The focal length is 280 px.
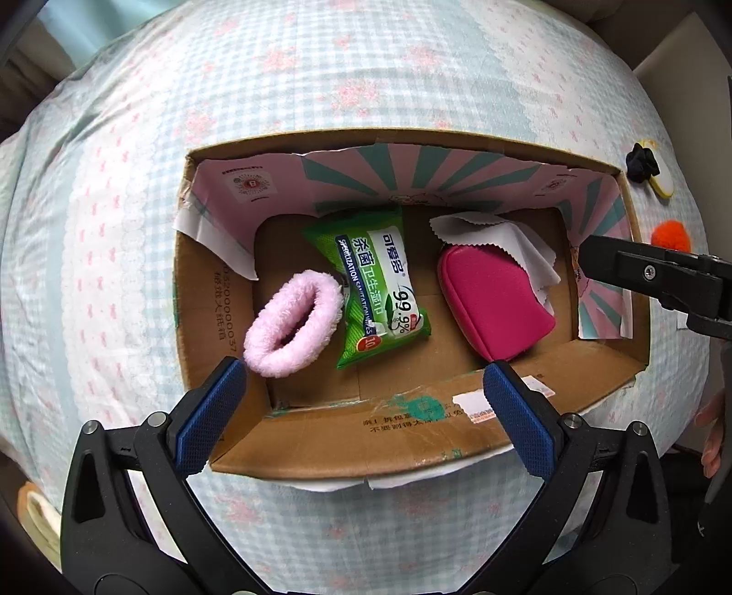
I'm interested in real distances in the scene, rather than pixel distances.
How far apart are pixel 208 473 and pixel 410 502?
7.66 inches

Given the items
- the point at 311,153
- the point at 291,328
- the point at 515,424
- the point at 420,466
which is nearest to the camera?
the point at 515,424

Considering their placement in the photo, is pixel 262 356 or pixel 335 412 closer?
pixel 262 356

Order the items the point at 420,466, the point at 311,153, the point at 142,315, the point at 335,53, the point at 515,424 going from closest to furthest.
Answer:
the point at 515,424 < the point at 420,466 < the point at 311,153 < the point at 142,315 < the point at 335,53

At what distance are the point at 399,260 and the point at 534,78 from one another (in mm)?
346

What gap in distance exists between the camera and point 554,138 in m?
0.254

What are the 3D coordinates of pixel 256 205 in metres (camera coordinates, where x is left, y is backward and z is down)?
(0.078, -0.185, -0.053)

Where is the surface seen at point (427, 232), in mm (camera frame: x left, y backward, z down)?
(-49, -226, -39)

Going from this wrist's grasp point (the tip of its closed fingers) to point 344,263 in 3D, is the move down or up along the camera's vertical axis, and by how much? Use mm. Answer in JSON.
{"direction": "up", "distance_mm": 45}

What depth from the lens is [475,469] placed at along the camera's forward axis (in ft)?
0.689

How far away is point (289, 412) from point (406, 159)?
0.189 meters

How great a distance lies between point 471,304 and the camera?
0.191m

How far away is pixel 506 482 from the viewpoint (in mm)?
208

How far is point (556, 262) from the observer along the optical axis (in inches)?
9.21

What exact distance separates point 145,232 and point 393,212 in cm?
23.9

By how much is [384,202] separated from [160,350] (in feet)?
0.784

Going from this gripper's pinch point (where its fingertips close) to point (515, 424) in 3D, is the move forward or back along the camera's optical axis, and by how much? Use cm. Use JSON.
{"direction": "back", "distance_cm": 5.1}

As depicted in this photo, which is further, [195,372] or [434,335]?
[434,335]

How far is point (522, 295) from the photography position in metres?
0.181

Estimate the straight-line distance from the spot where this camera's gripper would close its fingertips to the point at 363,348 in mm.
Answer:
54

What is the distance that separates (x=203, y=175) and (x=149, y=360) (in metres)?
0.191

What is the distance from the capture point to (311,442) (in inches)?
5.49

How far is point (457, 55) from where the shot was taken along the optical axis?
25.6cm

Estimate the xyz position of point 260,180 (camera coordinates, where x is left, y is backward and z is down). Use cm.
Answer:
(6.6, -15.8, -6.2)

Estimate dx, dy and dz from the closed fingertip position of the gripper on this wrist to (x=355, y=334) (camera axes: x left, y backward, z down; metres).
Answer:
(0.007, -0.054, 0.001)

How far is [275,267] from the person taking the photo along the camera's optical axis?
0.210m

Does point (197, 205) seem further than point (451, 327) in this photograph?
No
